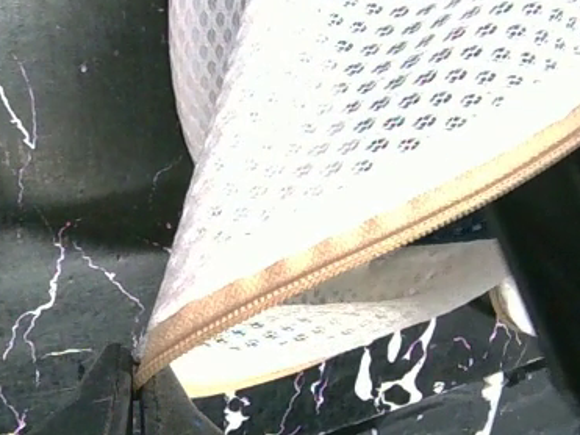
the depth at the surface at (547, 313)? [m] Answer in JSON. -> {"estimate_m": 0.155}
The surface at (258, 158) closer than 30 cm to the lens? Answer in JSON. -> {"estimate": true}
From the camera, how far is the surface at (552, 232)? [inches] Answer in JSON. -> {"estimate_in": 6.0}
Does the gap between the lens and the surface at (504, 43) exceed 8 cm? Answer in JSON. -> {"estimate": true}
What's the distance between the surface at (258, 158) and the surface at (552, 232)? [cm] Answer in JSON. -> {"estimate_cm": 6.9}
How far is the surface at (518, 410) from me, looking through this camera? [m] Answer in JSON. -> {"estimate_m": 0.374}
